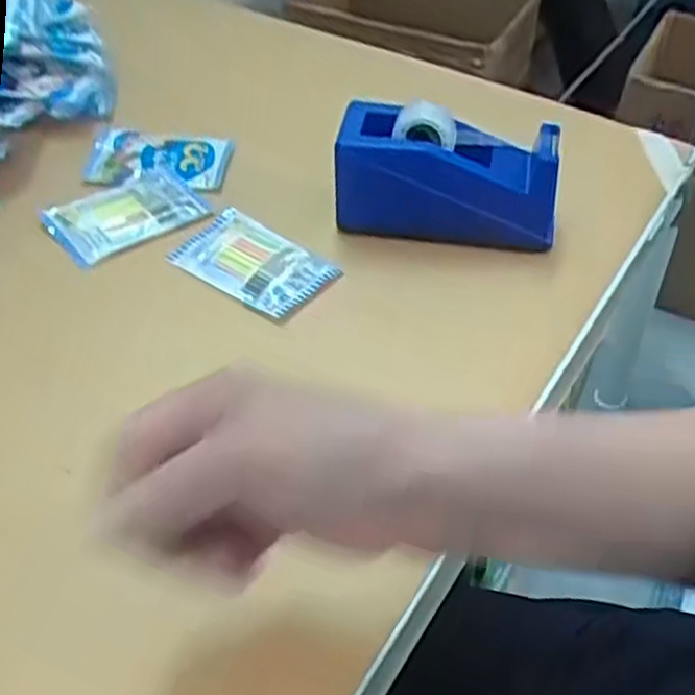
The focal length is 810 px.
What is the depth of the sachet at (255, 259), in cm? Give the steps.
Opposite edges: (167, 257), (342, 274)
True span: about 11.7 cm
Span in pixels = sqrt((342 - 167)^2 + (274 - 257)^2) = 176 px
Depth = focal length * true span / span in pixels = 810 * 11.7 / 176 = 53.8 cm
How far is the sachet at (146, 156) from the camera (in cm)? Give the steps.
Opposite edges: (89, 155), (228, 167)
True span: about 10.4 cm
Span in pixels = sqrt((228 - 89)^2 + (167 - 155)^2) = 140 px
Depth = focal length * true span / span in pixels = 810 * 10.4 / 140 = 60.2 cm
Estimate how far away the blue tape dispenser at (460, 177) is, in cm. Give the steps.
Opposite edges: (333, 162), (557, 186)
True span: about 15.3 cm
Span in pixels = sqrt((557 - 333)^2 + (186 - 162)^2) = 225 px
Depth = focal length * true span / span in pixels = 810 * 15.3 / 225 = 55.1 cm
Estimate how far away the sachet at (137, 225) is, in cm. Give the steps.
Opposite edges: (55, 242), (187, 186)
True span: about 10.1 cm
Span in pixels = sqrt((187 - 55)^2 + (242 - 186)^2) = 143 px
Depth = focal length * true span / span in pixels = 810 * 10.1 / 143 = 57.2 cm
